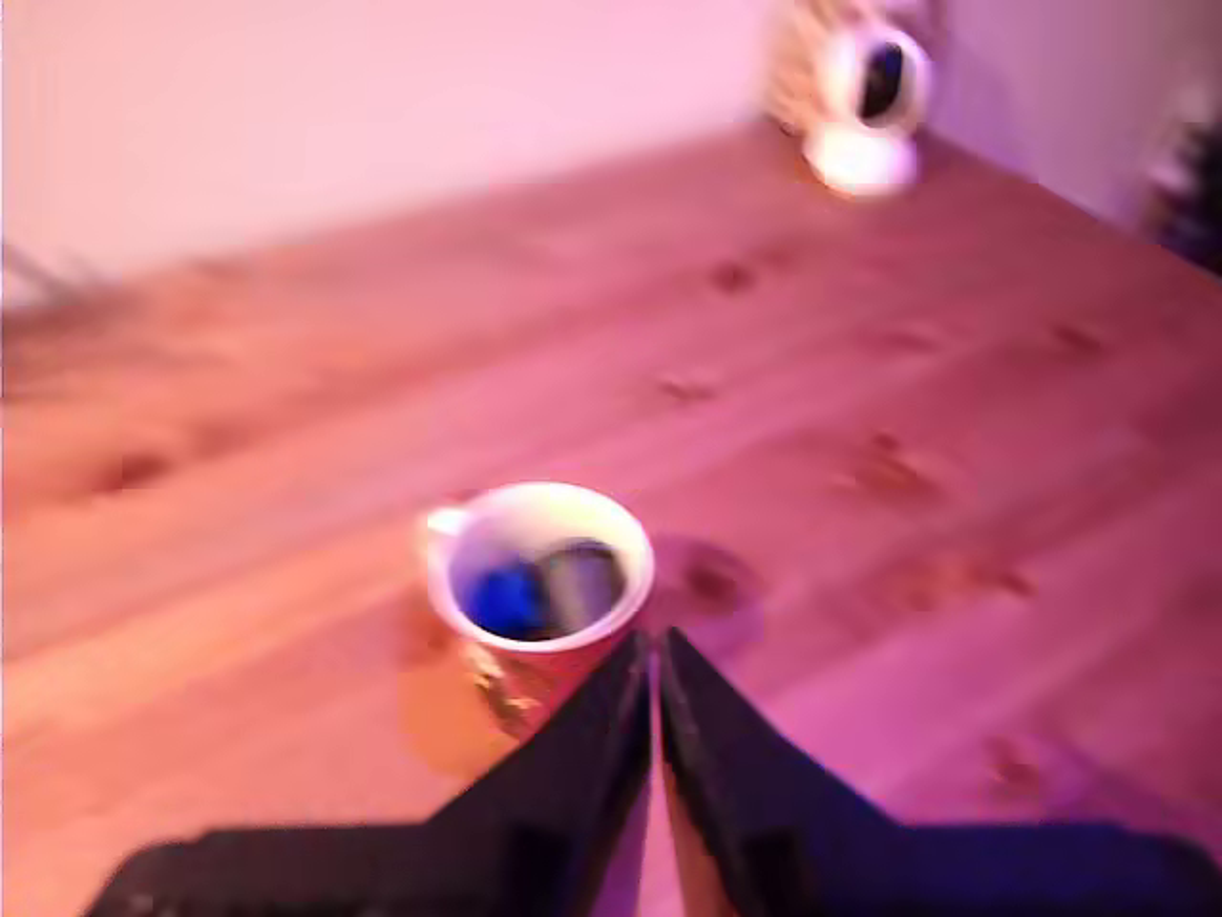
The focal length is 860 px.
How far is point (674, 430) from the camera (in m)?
0.51
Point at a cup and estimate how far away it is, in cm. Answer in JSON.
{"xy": [510, 524], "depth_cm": 36.3}
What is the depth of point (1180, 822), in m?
0.34
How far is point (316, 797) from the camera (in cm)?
34.6
